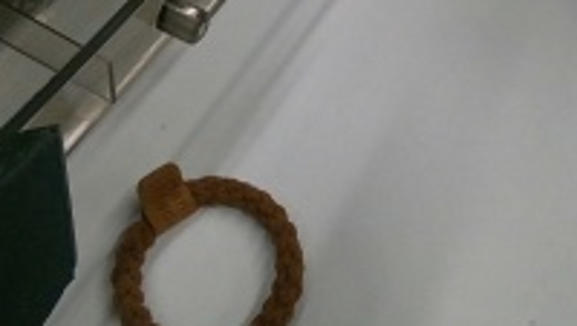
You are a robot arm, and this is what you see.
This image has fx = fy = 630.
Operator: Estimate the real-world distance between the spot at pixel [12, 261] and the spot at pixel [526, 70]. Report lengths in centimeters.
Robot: Approximately 20.3 cm
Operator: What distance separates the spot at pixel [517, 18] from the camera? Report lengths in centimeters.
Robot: Approximately 24.3 cm
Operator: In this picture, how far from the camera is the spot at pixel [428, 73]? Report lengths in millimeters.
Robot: Approximately 225 mm
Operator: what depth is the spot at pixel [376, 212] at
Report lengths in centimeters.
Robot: Approximately 19.6 cm
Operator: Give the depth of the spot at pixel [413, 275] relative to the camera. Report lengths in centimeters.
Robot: Approximately 18.8 cm
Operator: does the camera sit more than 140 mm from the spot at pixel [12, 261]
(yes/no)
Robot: No
